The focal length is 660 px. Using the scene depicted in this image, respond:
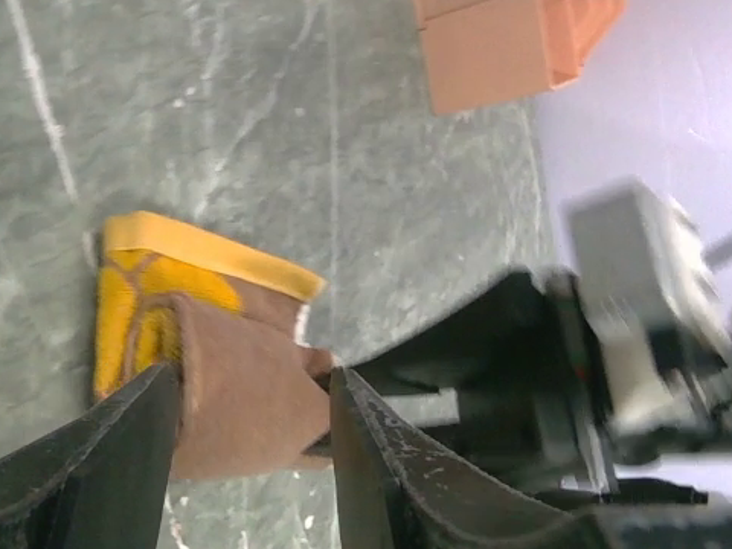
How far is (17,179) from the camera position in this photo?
21.9cm

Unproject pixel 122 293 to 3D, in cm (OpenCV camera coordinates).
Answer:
(-9.1, 0.7, 23.7)

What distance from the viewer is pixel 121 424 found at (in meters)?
0.097

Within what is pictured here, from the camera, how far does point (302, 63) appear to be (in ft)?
1.227

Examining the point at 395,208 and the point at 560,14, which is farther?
the point at 560,14

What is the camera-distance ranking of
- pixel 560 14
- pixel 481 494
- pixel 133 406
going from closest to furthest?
pixel 481 494 → pixel 133 406 → pixel 560 14

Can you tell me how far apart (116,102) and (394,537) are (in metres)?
0.242

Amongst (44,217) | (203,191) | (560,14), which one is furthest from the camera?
(560,14)

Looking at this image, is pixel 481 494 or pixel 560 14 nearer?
pixel 481 494

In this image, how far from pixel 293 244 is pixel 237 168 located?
0.057 m

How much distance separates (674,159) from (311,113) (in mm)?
509

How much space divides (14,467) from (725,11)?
0.772 metres

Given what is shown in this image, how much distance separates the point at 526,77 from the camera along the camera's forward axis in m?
0.480

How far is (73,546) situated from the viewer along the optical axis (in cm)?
6.7

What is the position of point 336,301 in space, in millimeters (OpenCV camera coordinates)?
(-19, 16, 389)

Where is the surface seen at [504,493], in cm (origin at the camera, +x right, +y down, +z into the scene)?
(1.6, 2.7, 8.2)

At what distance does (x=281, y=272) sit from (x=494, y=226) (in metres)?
0.344

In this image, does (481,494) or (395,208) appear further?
(395,208)

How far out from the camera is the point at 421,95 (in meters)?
0.502

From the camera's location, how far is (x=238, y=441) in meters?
0.240

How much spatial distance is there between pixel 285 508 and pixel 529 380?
15.9cm

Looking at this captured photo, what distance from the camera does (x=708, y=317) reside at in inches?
7.75

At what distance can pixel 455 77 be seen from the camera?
503 millimetres
